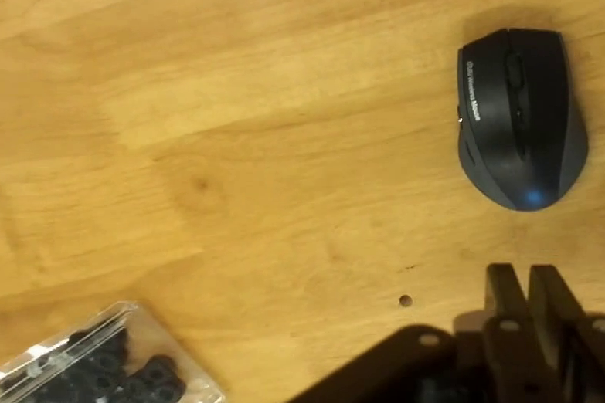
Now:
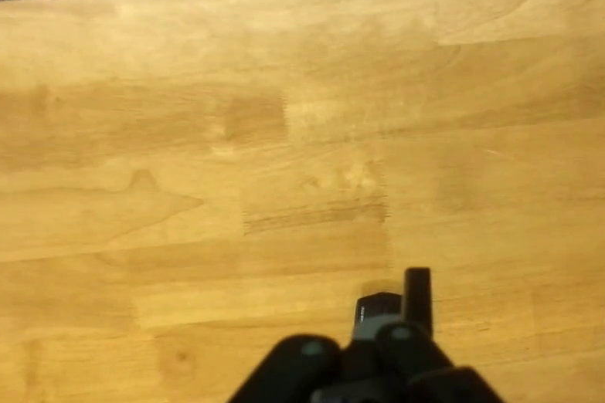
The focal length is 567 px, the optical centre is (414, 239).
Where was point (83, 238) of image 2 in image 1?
out of view
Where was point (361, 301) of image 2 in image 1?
[465, 52]
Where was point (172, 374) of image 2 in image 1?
[195, 212]
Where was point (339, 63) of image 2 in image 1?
out of view
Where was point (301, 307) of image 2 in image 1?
[364, 81]
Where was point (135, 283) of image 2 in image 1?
[96, 79]
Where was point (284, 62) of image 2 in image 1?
out of view
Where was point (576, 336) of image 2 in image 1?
out of view
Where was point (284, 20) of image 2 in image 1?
out of view
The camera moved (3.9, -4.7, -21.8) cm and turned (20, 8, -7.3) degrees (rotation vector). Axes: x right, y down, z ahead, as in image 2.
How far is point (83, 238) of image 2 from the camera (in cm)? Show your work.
Same point in image 1: out of view, so can't triangulate
Estimated depth ≈ 53.1 cm
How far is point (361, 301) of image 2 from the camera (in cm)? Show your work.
Same point in image 1: (465, 52)
Lens distortion: small
With the camera's turn undone = (465, 52) rotated by (-20, -8, 7.3) degrees = (394, 259)
Disparity in y = 259 − 301 = -42 px
Pixels from centre = 259 − 239 = 20 px
Depth = (focal length × move down − pixels from centre × move ahead) / disparity = (567 × (-4.7) − 20 × (-21.8)) / (-42) = (-2664.9 − (-436)) / (-42) = -2228.9 / (-42) = 53.1 cm
